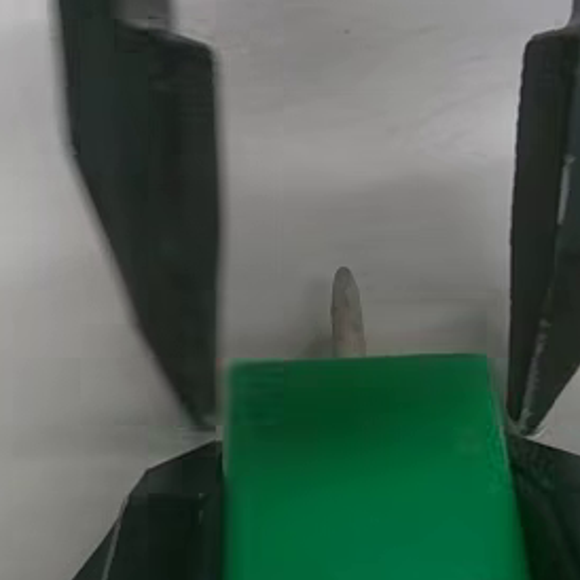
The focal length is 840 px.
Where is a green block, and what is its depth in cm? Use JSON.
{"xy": [371, 519], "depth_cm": 7.5}
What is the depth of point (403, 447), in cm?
8.0
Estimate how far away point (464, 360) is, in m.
0.085
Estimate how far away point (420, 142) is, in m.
0.150
